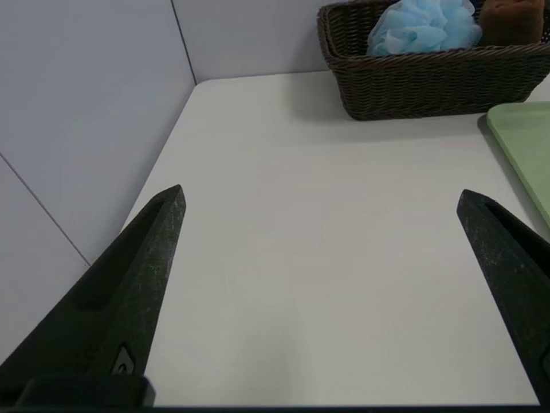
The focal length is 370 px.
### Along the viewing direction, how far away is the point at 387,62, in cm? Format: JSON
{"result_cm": 40.1}

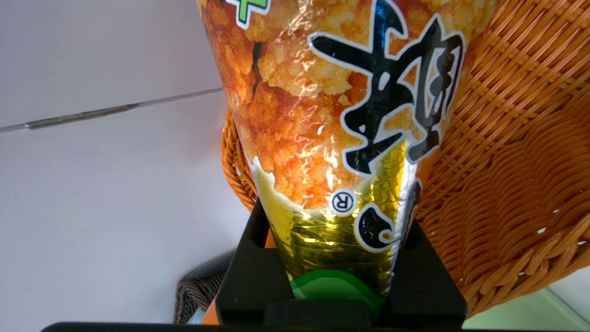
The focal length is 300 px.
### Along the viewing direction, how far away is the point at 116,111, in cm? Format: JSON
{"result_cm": 17.2}

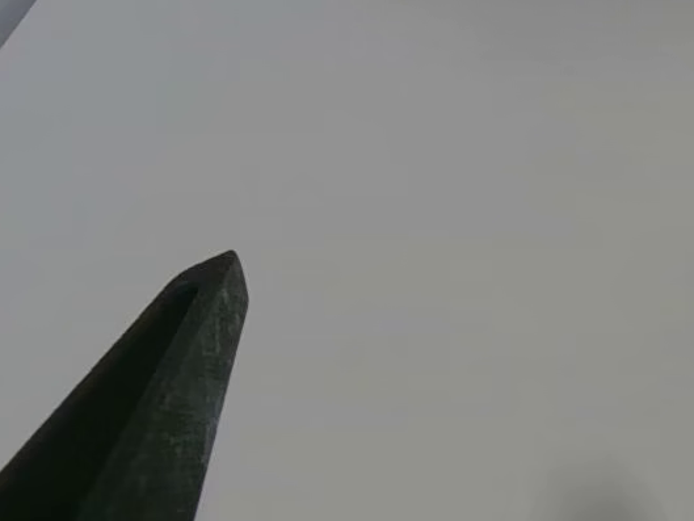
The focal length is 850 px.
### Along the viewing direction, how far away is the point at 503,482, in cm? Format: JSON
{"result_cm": 20.0}

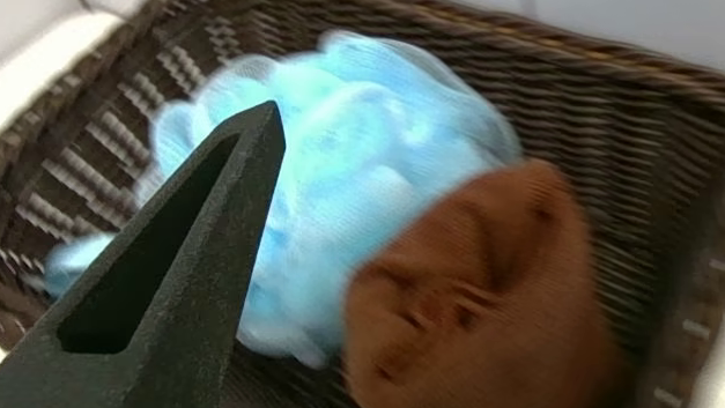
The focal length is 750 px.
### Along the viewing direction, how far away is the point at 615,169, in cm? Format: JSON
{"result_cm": 30.8}

